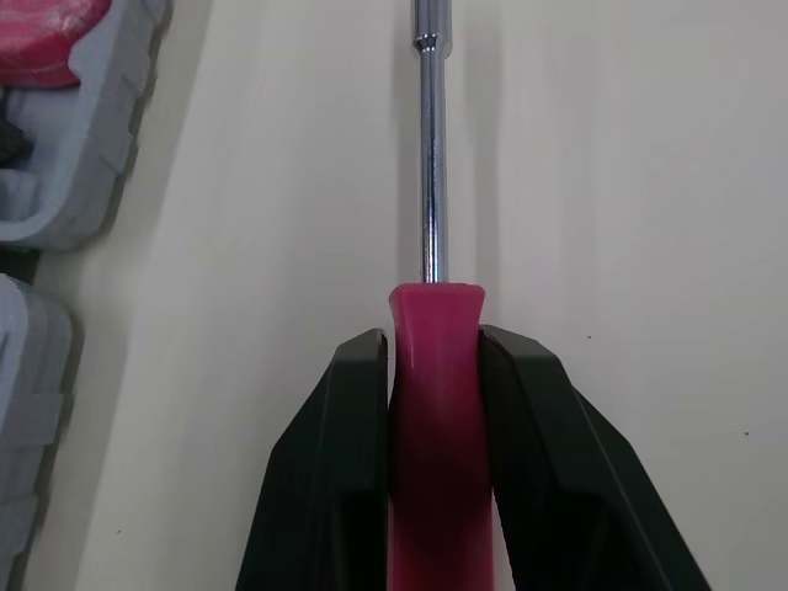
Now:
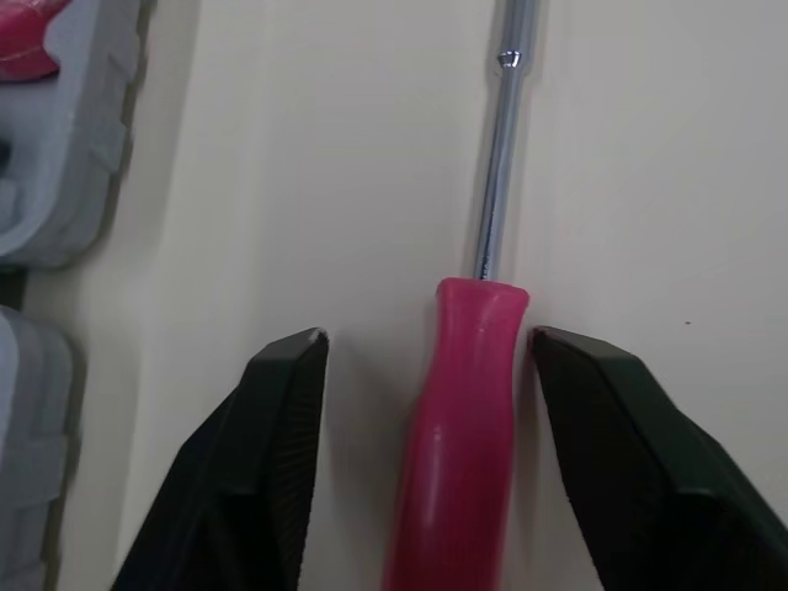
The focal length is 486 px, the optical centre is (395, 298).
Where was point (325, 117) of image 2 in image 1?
[302, 140]
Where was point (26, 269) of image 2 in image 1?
[39, 250]
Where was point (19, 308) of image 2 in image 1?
[30, 283]
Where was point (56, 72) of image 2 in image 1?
[77, 84]
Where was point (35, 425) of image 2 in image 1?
[37, 381]
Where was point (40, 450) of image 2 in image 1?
[39, 402]
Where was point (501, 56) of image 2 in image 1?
moved
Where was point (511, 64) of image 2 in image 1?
moved
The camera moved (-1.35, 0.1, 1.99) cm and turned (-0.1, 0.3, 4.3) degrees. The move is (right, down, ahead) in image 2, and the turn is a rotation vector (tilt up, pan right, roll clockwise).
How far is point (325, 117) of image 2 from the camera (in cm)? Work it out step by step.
Same point in image 1: (302, 140)
Lens distortion: small
With the camera's turn undone = (302, 140) rotated by (0.1, -0.3, -4.3) degrees = (288, 146)
Disparity in x = 288 - 325 = -37 px
Pixels from centre = 288 - 395 = -107 px
Depth = (focal length × move right - pixels from centre × move ahead) / disparity = (486 × (-1.35) - (-107) × 1.99) / (-37) = (-656.1 - (-212.93)) / (-37) = -443.17 / (-37) = 12.0 cm
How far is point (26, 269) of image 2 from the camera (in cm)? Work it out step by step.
Same point in image 1: (39, 250)
Lens distortion: small
With the camera's turn undone = (39, 250) rotated by (0.1, -0.3, -4.3) degrees = (32, 276)
Disparity in y = 276 - 269 = 7 px, too small to triangulate
Depth by eye ≈ 11.9 cm
